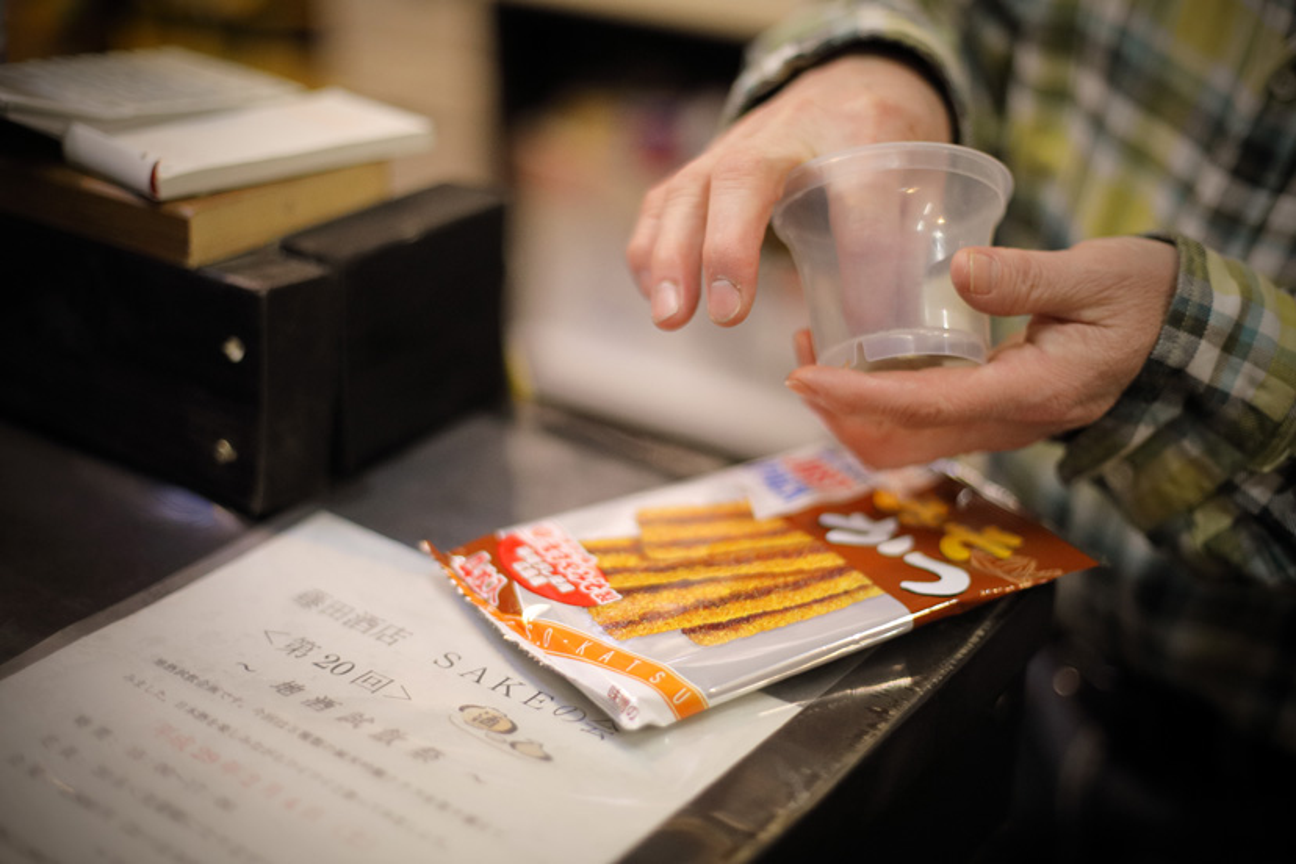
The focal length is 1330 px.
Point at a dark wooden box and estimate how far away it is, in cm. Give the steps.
Location: (415, 313)
Edges: (387, 451), (440, 185)
Size in the image = sqrt((440 - 387)^2 + (451 - 185)^2) = 271 px
Actual size ≈ 10.0 cm
Distance = focal length * actual size / size in the image = 1330 * 10.0 / 271 = 49.1 cm
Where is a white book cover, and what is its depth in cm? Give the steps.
Location: (248, 144)
Edges: (69, 163), (432, 126)
Size in the image = sqrt((432 - 69)^2 + (163 - 126)^2) = 365 px
Actual size ≈ 12.6 cm
Distance = focal length * actual size / size in the image = 1330 * 12.6 / 365 = 45.9 cm
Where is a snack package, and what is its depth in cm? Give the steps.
Location: (748, 576)
Edges: (486, 614), (1082, 553)
Size in the image = sqrt((1082 - 486)^2 + (614 - 553)^2) = 599 px
Actual size ≈ 18.2 cm
Distance = focal length * actual size / size in the image = 1330 * 18.2 / 599 = 40.4 cm
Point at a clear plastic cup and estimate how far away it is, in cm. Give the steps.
Location: (892, 249)
Edges: (877, 368), (905, 143)
Size in the image = sqrt((905 - 877)^2 + (368 - 143)^2) = 227 px
Actual size ≈ 6.8 cm
Distance = focal length * actual size / size in the image = 1330 * 6.8 / 227 = 39.8 cm
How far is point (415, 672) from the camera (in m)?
0.375
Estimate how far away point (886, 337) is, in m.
0.395
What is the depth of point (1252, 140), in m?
0.535
